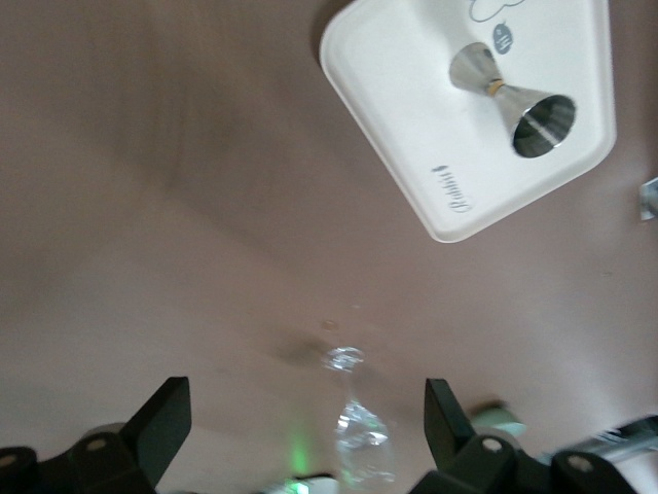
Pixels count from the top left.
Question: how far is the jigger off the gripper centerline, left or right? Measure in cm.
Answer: Right 15.6 centimetres

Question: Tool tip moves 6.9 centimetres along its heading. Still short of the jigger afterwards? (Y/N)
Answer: Y

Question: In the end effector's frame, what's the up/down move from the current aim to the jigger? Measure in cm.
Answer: Up 14.6 centimetres

